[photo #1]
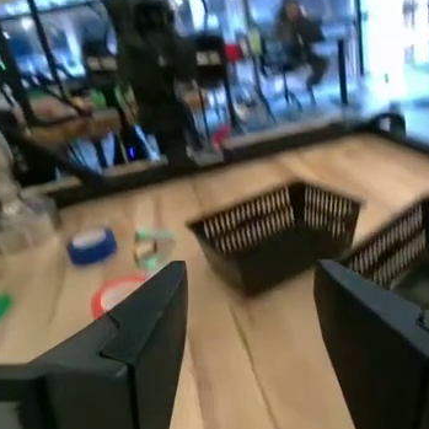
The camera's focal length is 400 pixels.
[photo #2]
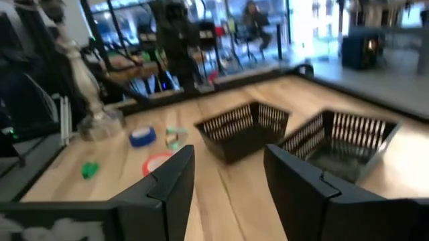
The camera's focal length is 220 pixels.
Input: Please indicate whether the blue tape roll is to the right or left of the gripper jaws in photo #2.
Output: Left
